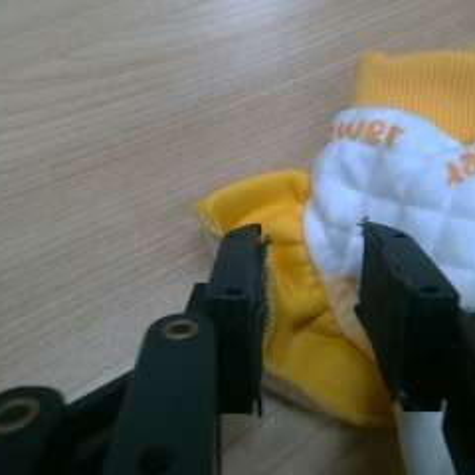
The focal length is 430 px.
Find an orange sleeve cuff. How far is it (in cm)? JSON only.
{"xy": [299, 287], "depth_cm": 9.5}
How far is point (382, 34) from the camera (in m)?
0.162
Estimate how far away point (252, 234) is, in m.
0.092
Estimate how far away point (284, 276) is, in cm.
9.6
